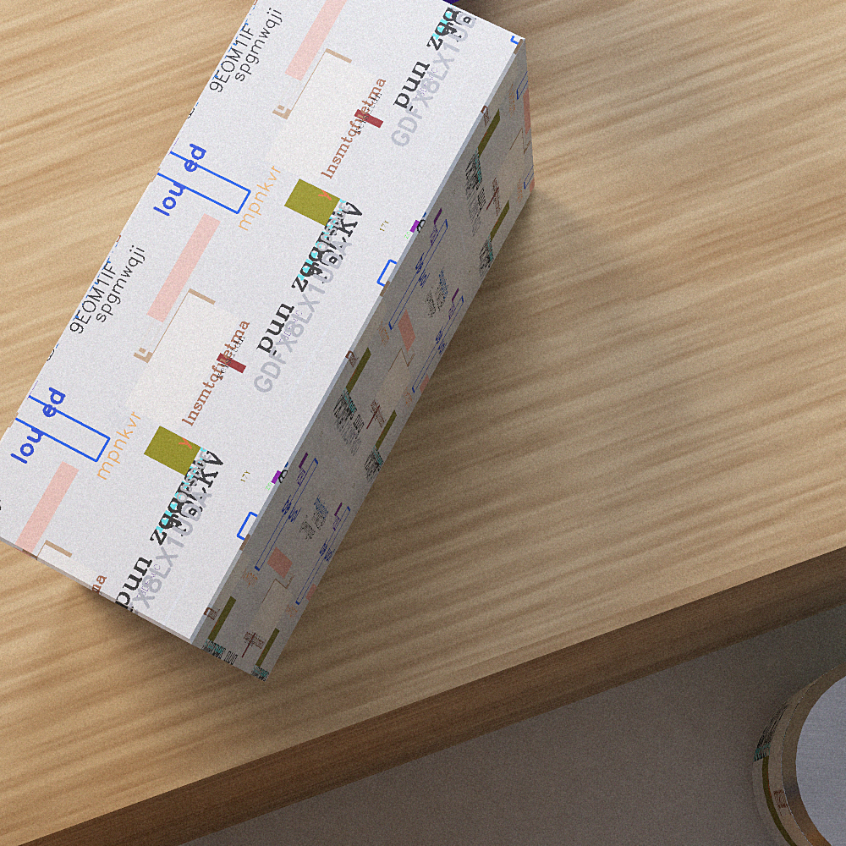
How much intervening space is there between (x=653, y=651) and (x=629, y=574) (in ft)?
0.38

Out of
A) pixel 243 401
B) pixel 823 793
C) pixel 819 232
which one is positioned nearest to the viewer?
pixel 243 401

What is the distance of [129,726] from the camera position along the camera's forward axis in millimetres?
507

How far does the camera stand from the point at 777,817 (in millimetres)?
638

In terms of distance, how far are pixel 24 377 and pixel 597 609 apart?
0.17 m

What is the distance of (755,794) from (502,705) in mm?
131

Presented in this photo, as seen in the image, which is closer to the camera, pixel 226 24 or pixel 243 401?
pixel 243 401

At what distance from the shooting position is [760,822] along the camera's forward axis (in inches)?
27.41

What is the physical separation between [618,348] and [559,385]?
1.9 centimetres

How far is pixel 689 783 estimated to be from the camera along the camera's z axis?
0.70 metres

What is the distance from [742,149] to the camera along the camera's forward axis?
528 mm

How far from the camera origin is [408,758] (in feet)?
2.27

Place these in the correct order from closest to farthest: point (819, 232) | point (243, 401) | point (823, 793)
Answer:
point (243, 401) < point (819, 232) < point (823, 793)

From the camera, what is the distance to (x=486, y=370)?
0.52 metres

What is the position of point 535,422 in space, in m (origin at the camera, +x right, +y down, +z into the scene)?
(0.031, 0.000, 0.516)

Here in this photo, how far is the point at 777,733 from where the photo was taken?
2.053ft

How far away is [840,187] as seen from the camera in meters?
0.52

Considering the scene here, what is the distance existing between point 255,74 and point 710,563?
0.585 ft

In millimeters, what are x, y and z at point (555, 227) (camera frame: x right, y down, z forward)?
(37, -54, 528)

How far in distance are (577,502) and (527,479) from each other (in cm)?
1.5

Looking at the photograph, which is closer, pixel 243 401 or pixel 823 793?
pixel 243 401

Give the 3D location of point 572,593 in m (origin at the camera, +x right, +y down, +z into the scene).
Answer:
(0.040, 0.045, 0.505)

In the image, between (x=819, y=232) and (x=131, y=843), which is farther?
(x=131, y=843)
